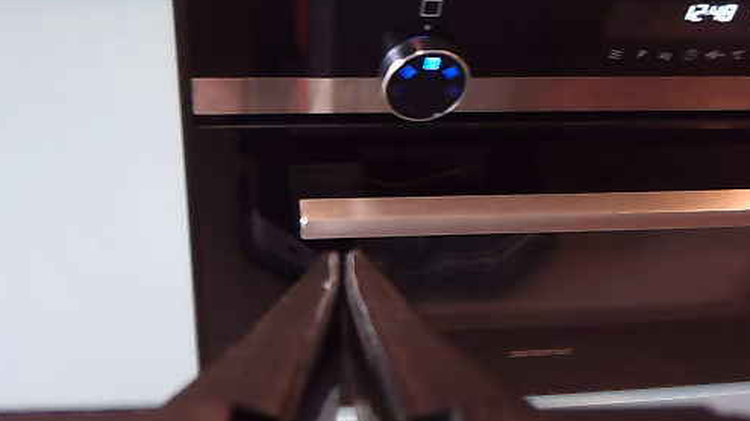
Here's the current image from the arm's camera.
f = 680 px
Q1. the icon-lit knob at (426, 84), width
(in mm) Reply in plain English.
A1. The real width of the icon-lit knob at (426, 84) is roughly 44 mm.

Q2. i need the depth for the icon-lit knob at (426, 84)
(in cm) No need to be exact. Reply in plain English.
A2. Relative to the camera, the icon-lit knob at (426, 84) sits at a depth of 35 cm.

